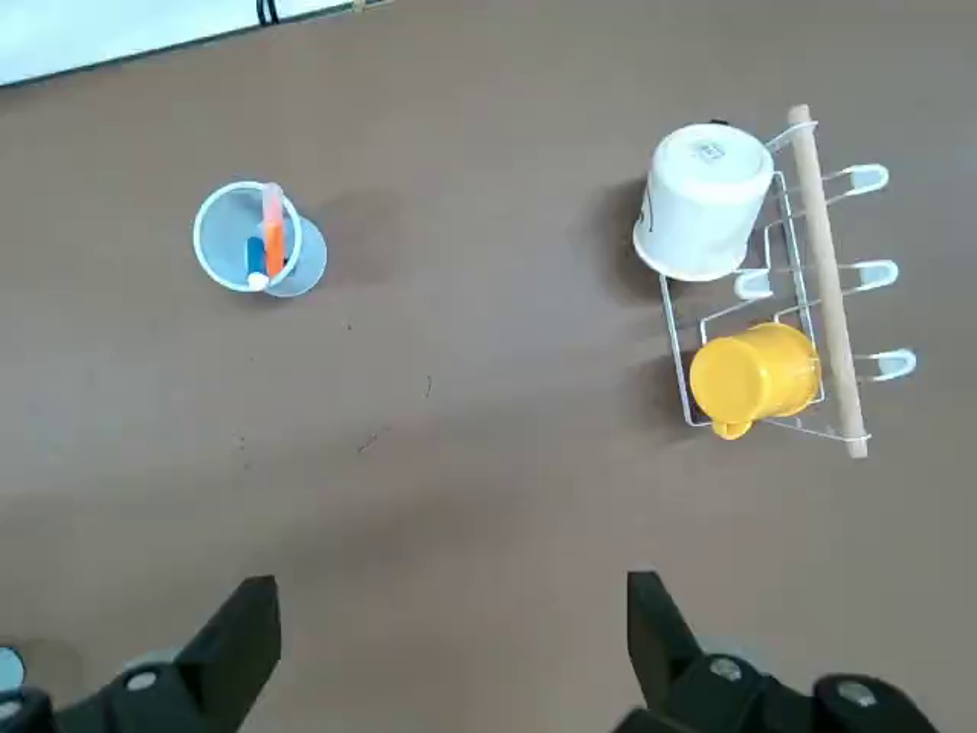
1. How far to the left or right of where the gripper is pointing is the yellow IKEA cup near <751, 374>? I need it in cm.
Right by 19.6 cm.
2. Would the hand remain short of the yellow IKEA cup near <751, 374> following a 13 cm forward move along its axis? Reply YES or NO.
YES.
